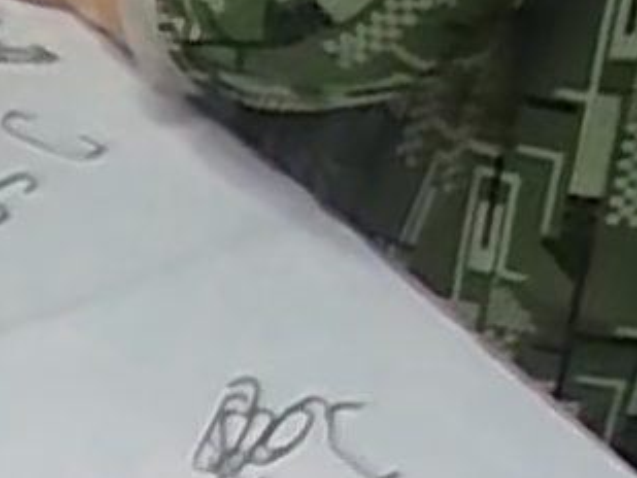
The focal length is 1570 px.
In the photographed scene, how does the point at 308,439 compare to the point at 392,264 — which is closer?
the point at 308,439

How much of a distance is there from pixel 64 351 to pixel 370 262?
14.0cm

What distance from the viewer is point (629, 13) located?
602 millimetres

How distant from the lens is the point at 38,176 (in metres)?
0.686

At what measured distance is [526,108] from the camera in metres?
0.629

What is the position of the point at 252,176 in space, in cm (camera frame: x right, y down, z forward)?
(-3.0, -2.8, 71.2)

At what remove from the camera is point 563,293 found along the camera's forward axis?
0.668 metres

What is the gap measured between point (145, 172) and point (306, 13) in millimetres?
138

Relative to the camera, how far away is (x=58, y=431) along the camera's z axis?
569 mm

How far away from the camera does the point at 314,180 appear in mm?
758

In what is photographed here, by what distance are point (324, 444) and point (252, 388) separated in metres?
0.038

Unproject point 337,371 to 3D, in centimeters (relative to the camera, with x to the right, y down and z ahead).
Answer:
(0.7, 5.2, 61.3)

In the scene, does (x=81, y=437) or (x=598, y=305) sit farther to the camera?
(x=598, y=305)

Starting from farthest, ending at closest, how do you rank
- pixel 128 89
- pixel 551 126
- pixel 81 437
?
1. pixel 128 89
2. pixel 551 126
3. pixel 81 437

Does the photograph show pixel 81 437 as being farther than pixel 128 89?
No

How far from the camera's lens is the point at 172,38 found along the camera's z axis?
67.1 cm

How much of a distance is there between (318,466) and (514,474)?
7.3cm

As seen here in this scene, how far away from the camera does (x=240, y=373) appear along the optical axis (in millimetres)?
611

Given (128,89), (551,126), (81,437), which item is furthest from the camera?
(128,89)

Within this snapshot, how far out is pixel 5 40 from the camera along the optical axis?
0.772m

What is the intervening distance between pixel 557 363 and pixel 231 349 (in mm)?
148

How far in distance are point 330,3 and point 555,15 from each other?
3.49 inches

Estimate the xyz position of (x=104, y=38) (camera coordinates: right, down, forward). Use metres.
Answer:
(-0.106, -0.099, 0.774)
